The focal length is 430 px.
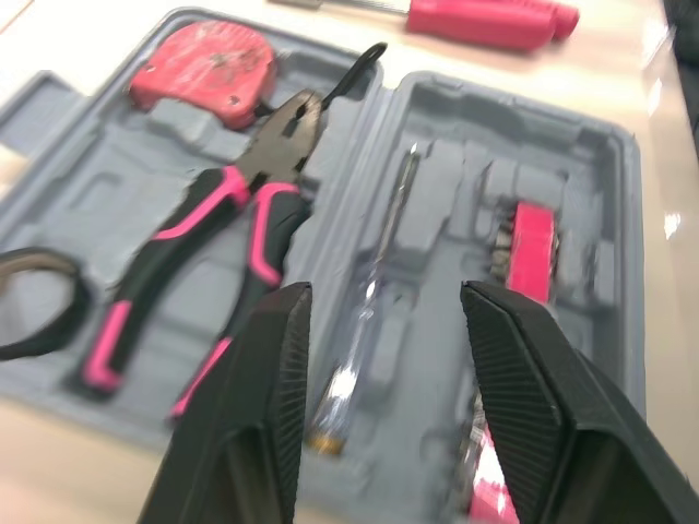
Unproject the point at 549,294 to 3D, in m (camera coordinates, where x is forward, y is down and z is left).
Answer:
(0.165, 0.013, -0.076)

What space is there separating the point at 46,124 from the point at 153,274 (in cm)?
8.7

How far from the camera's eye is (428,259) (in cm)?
17.3

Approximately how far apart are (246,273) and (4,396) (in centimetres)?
8.4

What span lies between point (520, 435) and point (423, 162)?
14.5 centimetres

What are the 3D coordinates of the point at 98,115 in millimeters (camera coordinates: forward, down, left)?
(185, -63, 111)

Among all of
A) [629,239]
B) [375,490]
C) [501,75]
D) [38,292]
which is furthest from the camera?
[501,75]

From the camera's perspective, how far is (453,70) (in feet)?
0.82

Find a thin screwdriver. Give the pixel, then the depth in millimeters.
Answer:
(371, 295), 163 millimeters

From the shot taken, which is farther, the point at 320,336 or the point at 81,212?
the point at 81,212

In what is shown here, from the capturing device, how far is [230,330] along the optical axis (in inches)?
5.77

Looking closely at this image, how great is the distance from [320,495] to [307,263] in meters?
0.08

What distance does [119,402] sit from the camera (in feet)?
0.45

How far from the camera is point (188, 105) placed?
195 millimetres

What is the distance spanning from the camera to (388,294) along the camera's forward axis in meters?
0.17

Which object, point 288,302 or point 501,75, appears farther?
point 501,75

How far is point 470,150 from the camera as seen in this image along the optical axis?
0.21 m

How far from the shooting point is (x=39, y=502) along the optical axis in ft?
0.43
